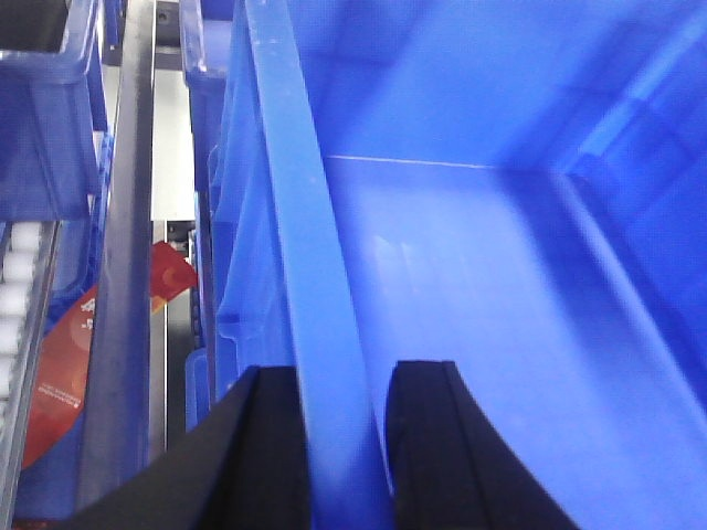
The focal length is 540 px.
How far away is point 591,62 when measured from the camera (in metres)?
0.347

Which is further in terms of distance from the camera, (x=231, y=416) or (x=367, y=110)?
(x=367, y=110)

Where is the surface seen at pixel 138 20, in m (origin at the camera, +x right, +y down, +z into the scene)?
(-0.253, -0.277, 0.692)

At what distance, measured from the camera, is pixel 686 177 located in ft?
1.205

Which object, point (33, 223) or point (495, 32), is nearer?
point (495, 32)

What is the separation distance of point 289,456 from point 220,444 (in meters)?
0.012

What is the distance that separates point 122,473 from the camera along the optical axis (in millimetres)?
328

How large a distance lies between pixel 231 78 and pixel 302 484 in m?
0.297

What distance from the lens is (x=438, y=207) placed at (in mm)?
378

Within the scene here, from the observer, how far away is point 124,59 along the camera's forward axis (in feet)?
2.080

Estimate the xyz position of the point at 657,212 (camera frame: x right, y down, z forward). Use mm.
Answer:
(224, -19, 383)

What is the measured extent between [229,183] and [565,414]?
0.804 feet

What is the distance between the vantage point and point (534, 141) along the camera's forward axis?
0.403 metres

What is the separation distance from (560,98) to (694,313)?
16.9 centimetres

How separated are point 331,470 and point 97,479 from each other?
0.279 meters

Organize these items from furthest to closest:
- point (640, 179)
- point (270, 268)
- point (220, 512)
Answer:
point (640, 179) > point (270, 268) > point (220, 512)

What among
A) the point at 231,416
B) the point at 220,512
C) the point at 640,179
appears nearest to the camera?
the point at 220,512

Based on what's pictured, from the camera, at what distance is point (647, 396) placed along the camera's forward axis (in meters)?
0.328

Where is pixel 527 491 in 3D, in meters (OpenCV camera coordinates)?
(0.025, 0.034, 0.073)

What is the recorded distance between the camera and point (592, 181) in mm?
426

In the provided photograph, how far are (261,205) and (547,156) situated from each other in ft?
0.875

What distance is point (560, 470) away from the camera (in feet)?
0.928

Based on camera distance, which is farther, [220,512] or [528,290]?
[528,290]
